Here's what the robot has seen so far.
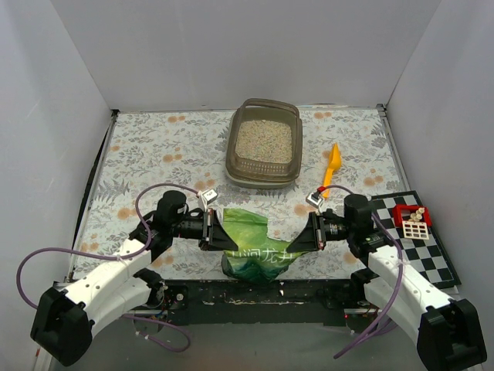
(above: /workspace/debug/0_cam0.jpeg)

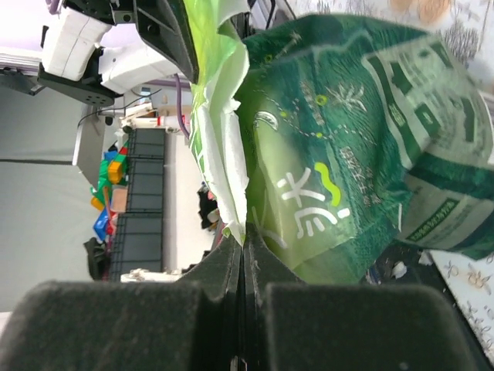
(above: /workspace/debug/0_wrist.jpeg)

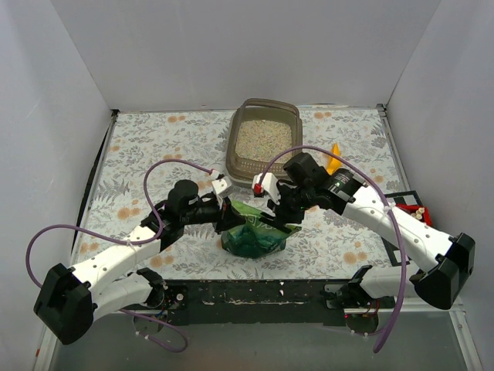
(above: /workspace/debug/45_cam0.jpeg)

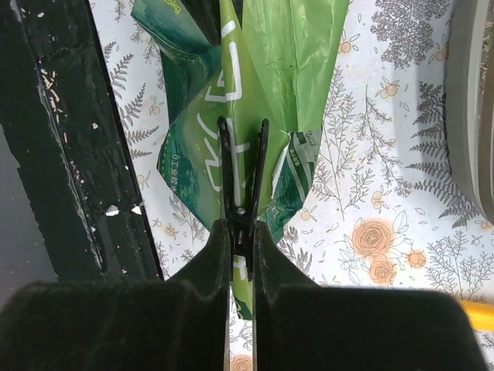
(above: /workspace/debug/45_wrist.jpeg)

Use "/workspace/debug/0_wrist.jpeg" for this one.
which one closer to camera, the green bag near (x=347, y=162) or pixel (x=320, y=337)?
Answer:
pixel (x=320, y=337)
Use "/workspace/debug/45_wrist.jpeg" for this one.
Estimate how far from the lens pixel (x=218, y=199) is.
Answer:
17.5 centimeters
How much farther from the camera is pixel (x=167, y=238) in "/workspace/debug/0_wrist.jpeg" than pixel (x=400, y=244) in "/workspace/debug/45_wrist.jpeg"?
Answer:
208.2 centimeters
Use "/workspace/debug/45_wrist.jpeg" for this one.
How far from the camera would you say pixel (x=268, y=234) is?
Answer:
12.4 centimeters
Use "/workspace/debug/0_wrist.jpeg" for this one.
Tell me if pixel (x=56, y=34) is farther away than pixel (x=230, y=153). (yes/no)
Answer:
yes
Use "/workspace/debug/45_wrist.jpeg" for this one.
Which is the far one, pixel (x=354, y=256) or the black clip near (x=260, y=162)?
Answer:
pixel (x=354, y=256)
